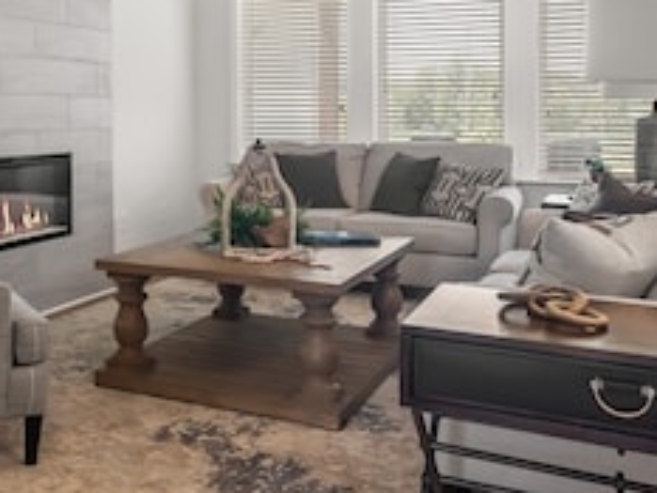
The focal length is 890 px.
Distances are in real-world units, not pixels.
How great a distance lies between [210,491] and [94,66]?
310cm

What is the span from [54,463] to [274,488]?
0.70 meters

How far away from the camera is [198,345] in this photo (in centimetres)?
415

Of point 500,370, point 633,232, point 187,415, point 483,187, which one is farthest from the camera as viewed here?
point 483,187

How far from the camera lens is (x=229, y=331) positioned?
441 cm

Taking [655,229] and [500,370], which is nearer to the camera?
[500,370]

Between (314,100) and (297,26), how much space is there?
0.57 metres

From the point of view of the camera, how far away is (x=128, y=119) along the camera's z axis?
18.8ft

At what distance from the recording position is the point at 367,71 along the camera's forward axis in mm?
6500

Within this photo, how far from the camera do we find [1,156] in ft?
13.9

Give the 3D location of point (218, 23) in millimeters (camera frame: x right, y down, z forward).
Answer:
(-846, -1718, 6696)

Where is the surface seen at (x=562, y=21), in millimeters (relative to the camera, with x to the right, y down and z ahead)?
(1510, -1508, 6091)

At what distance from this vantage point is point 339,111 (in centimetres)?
663

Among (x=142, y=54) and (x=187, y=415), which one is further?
(x=142, y=54)

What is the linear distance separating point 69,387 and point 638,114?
13.5ft

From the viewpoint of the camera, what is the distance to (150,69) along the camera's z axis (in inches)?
238

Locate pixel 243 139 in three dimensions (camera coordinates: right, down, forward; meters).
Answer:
(-0.66, -0.83, 6.80)

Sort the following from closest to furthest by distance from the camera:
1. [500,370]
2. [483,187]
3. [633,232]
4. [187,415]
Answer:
[500,370] < [633,232] < [187,415] < [483,187]

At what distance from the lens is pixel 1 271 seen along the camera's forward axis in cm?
426

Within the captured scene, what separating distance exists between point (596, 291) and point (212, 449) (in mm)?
1300

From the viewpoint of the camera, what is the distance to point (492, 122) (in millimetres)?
6317

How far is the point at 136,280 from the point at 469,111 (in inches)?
134
